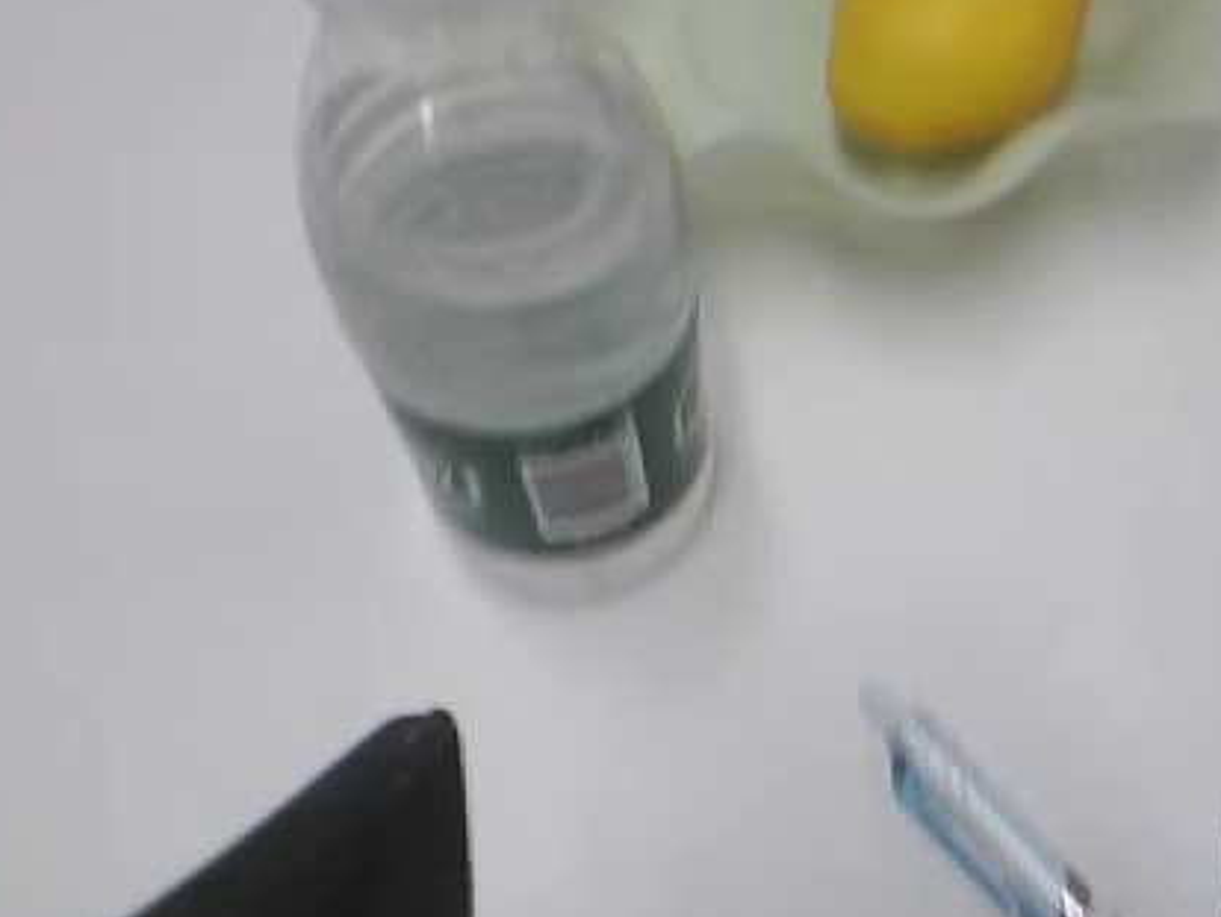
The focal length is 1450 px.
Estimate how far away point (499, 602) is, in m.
0.306
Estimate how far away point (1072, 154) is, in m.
0.369
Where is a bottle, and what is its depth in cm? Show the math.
Position in the image: (488, 157)
Opposite edges: (303, 214), (669, 149)
Size in pixels = √((669 - 303)² + (214 - 149)²) = 372 px
Actual size ≈ 5.6 cm
Depth = focal length · actual size / size in pixels = 1450 · 5.6 / 372 = 21.8 cm
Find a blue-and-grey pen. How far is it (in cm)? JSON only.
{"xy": [939, 779], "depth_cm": 28.1}
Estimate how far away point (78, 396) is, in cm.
32.8
